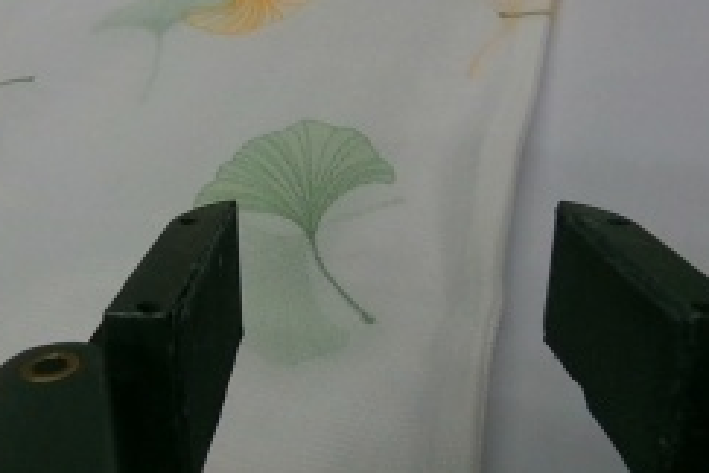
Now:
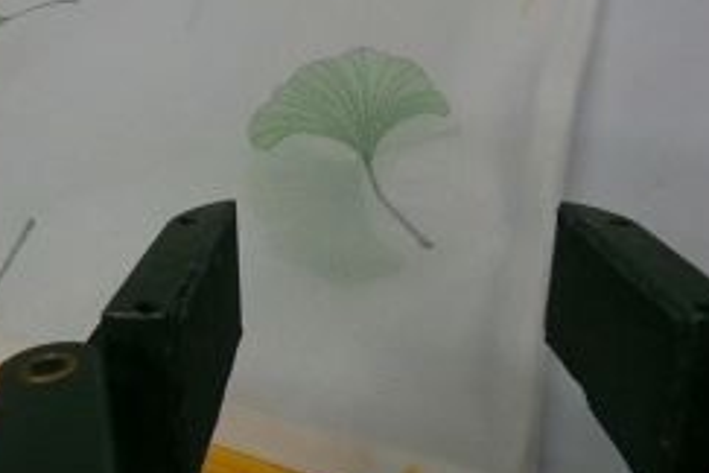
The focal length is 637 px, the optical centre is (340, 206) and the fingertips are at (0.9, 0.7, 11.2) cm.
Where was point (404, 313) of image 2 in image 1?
[345, 394]
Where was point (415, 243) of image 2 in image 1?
[358, 320]
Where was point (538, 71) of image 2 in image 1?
[481, 133]
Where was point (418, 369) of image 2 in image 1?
[358, 452]
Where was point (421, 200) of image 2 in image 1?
[364, 273]
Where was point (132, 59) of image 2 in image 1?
[85, 138]
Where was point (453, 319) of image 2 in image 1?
[393, 398]
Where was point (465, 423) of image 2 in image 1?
out of view
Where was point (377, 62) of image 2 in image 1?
[321, 134]
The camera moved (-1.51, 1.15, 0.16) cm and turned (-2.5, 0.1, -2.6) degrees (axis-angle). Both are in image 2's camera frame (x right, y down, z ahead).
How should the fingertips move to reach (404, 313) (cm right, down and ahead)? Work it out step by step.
In image 1: (345, 394)
Lens distortion: small
Corrected for the turn = (345, 394) rotated by (2.5, -0.1, 2.6) degrees = (336, 364)
Parallax in x = 336 − 404 = -68 px
Pixels from centre = 336 − 340 = -4 px
Depth = (focal length × move right − pixels from centre × move ahead) / parallax = (637 × (-1.51) − (-4) × 0.16) / (-68) = (-961.87 − (-0.64)) / (-68) = -961.23 / (-68) = 14.1 cm
Right of the camera = (x − centre x) × depth / focal length = (404 − 340) × 14.1 / 637 = 1.4 cm
Down from the camera = (y − centre y) × depth / focal length = (313 − 206) × 14.1 / 637 = 2.4 cm
From the fingertips = (right, down, depth) − fingertips = (1.4, 2.4, 14.1) − (0.9, 0.7, 11.2) = (0.5, 1.7, 2.9) cm
Would the fingertips close on that exact spot? no
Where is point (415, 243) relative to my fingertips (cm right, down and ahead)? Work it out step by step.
In image 1: (358, 320)
Lens distortion: small
Corrected for the turn = (358, 320) rotated by (2.5, -0.1, 2.6) degrees = (352, 292)
Parallax in x = 352 − 415 = -63 px
Pixels from centre = 352 − 340 = 12 px
Depth = (focal length × move right − pixels from centre × move ahead) / parallax = (637 × (-1.51) − 12 × 0.16) / (-63) = (-961.87 − 1.92) / (-63) = -963.79 / (-63) = 15.3 cm
Right of the camera = (x − centre x) × depth / focal length = (415 − 340) × 15.3 / 637 = 1.8 cm
Down from the camera = (y − centre y) × depth / focal length = (243 − 206) × 15.3 / 637 = 0.9 cm
From the fingertips = (right, down, depth) − fingertips = (1.8, 0.9, 15.3) − (0.9, 0.7, 11.2) = (0.9, 0.2, 4.1) cm
Would the fingertips close on that exact spot? no
